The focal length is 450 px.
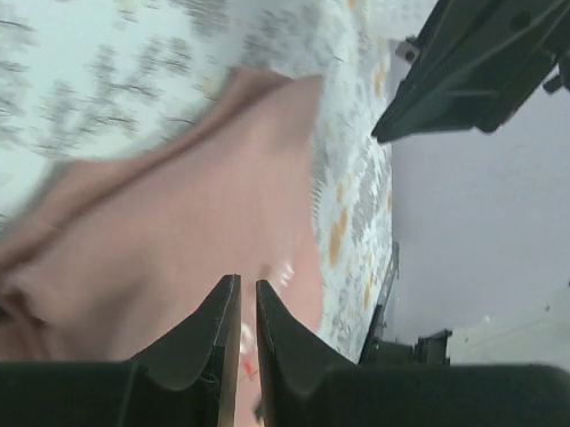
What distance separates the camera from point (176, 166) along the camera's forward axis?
17.7 cm

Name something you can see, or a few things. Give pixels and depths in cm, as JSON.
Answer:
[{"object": "pink cloth", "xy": [179, 215], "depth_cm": 16.9}]

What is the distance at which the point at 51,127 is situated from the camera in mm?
139

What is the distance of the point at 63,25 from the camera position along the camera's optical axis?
0.464 feet

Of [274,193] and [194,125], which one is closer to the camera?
[194,125]

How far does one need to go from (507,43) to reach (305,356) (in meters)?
0.20

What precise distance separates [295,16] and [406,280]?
2.416 feet

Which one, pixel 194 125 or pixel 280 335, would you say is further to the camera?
pixel 194 125

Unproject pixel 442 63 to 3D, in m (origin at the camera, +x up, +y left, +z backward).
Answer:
(0.072, -0.076, -0.224)

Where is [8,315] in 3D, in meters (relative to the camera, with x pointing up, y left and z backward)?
(-0.028, 0.076, -0.116)

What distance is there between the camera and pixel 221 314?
106 mm

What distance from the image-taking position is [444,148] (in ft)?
2.60

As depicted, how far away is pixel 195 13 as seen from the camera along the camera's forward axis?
21.3 cm

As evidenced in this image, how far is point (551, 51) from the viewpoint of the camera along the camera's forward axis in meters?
0.24

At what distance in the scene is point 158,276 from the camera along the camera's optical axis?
0.16 m

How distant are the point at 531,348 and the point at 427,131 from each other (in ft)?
1.33

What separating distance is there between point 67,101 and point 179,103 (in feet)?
0.21

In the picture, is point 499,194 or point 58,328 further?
point 499,194
